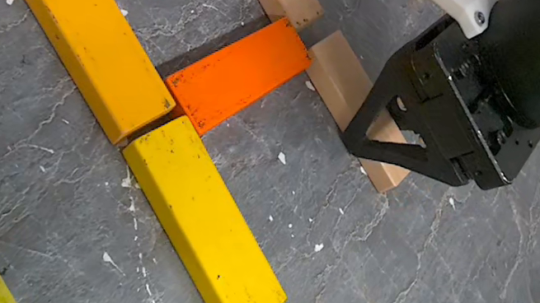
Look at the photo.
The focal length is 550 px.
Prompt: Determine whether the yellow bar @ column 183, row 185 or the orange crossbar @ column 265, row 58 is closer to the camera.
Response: The yellow bar.

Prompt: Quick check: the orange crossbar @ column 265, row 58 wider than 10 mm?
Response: Yes.

